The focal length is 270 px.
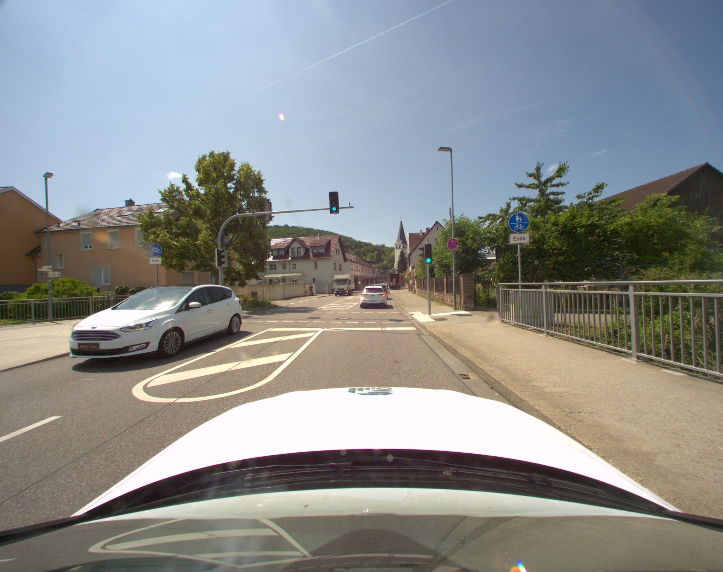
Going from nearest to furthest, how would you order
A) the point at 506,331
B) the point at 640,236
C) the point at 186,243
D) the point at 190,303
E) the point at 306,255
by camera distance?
1. the point at 190,303
2. the point at 506,331
3. the point at 640,236
4. the point at 186,243
5. the point at 306,255

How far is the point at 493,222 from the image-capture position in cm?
1597

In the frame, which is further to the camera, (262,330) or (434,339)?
(262,330)

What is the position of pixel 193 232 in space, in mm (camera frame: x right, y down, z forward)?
(-11685, -3450, 18301)

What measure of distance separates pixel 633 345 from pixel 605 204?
13.3 metres

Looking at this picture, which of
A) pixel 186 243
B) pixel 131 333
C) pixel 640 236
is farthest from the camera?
pixel 186 243

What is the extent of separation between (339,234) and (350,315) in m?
44.2

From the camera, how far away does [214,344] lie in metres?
7.19

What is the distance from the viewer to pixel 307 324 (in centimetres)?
1060

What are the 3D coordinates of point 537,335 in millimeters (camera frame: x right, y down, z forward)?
(4264, 1246, 6740)

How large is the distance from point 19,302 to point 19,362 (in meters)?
16.6

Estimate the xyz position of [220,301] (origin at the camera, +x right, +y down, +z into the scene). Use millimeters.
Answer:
(-4302, 505, 7955)

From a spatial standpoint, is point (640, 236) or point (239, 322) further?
point (640, 236)

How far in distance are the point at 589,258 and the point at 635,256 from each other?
286cm

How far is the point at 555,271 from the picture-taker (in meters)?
11.8

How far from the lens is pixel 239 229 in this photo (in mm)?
17458

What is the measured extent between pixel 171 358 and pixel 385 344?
15.8ft

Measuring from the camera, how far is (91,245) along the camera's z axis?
861 inches

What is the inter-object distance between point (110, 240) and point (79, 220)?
18.6 ft

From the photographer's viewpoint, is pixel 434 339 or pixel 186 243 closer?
pixel 434 339

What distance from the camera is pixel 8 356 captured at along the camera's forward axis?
5.86 metres

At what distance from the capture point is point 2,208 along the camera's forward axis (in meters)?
21.3

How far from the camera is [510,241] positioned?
8.28 metres
